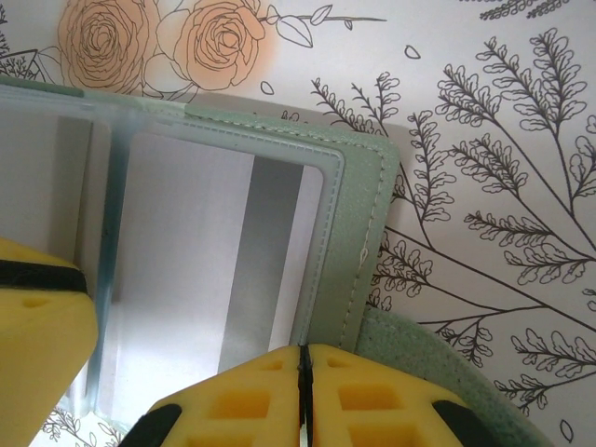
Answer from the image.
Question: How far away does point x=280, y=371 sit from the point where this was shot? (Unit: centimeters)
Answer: 7.5 cm

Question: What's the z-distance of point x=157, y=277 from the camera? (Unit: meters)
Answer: 0.104 m

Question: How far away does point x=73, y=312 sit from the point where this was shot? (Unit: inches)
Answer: 3.3 in

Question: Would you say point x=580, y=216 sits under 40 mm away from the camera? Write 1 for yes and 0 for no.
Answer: 0

